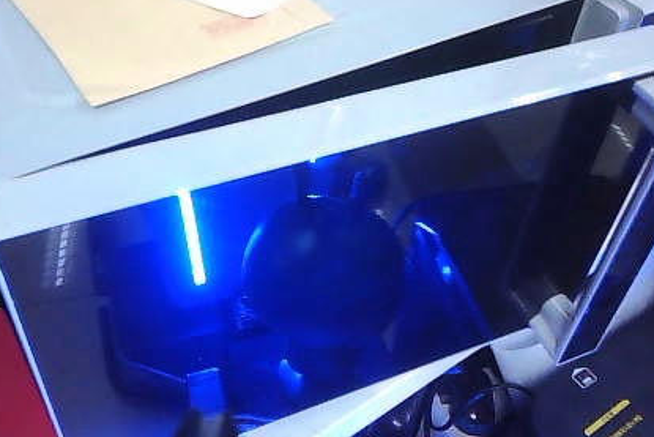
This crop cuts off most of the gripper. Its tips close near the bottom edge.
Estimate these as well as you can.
Input: The gripper tips — how far from the brown envelope at (125, 35)? Round it.
Output: 0.30 m
